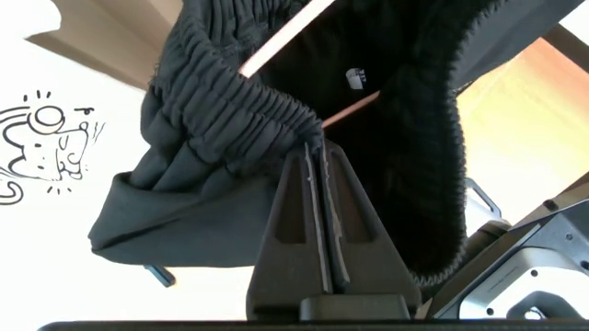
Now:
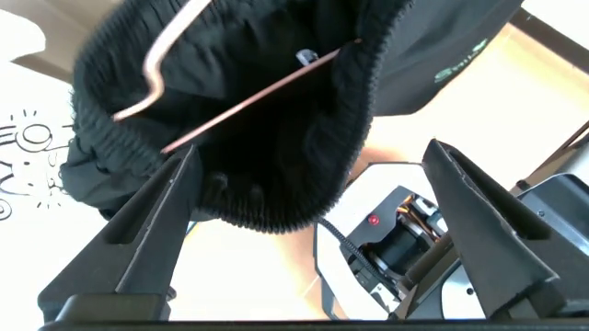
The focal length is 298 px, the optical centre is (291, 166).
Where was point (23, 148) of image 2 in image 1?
[35, 130]
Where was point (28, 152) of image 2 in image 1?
[39, 134]
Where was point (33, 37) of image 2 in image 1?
[49, 15]
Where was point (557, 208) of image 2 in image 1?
[586, 232]
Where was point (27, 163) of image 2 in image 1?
[38, 145]
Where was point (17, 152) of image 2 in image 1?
[29, 133]
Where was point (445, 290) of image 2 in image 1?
[462, 307]
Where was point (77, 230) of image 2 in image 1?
[86, 216]
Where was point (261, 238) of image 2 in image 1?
hidden
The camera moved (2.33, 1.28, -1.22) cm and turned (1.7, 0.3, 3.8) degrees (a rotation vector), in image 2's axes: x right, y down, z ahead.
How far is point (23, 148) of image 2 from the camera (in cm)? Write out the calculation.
Same point in image 1: (35, 130)
Lens distortion: small
With the camera's turn undone = (35, 130) rotated by (-1.7, -0.3, -3.8) degrees = (31, 156)
Disparity in x = 31 - 23 = 8 px, too small to triangulate
Depth ≈ 46.1 cm
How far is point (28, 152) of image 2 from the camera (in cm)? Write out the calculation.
Same point in image 1: (39, 134)
Lens distortion: small
With the camera's turn undone = (39, 134) rotated by (-1.7, -0.3, -3.8) degrees = (36, 160)
Disparity in x = 36 - 28 = 8 px, too small to triangulate
Depth ≈ 47.2 cm
